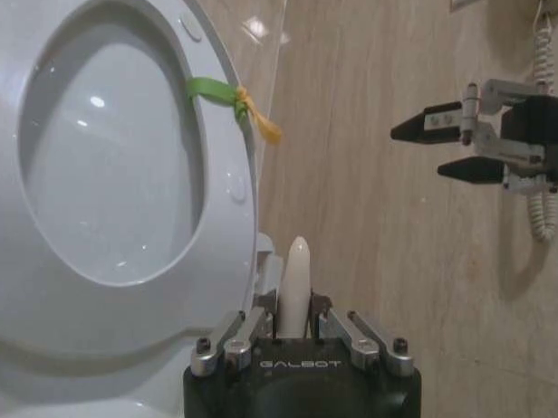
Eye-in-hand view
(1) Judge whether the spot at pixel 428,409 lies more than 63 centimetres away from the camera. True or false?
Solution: False.
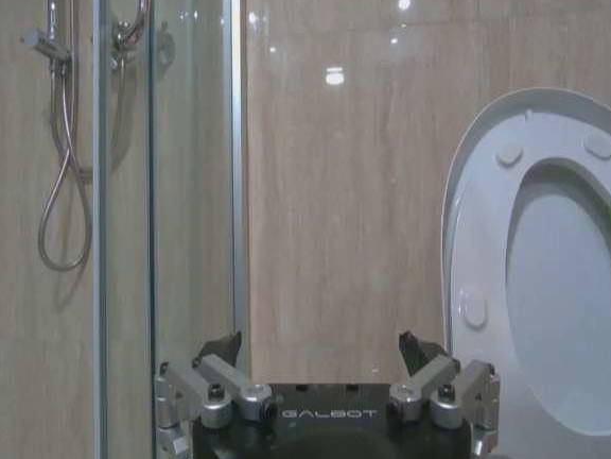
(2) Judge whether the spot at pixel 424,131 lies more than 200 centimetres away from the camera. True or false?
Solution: False.
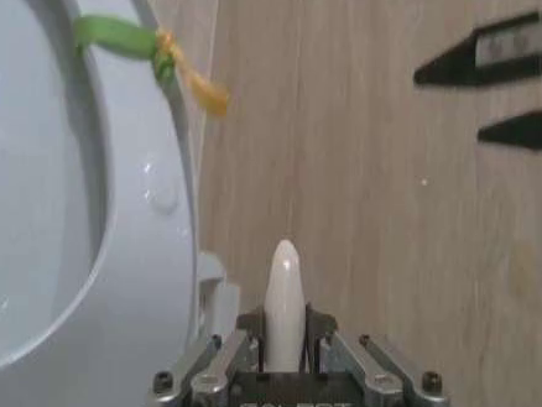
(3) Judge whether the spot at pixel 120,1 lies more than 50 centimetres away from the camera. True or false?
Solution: False.
